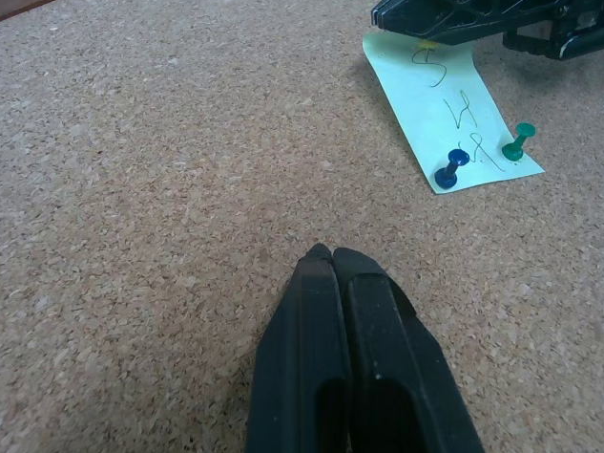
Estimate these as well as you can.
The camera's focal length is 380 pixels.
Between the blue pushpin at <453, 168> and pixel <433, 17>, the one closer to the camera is the blue pushpin at <453, 168>.
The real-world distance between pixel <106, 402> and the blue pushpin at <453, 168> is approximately 118 millimetres.
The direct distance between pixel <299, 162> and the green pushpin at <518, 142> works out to 83 millimetres.
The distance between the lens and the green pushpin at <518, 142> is 140 millimetres.
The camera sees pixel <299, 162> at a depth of 131 millimetres.
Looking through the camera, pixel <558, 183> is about 140 millimetres away.
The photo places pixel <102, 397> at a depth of 82 millimetres.
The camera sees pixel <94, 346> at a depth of 88 millimetres.
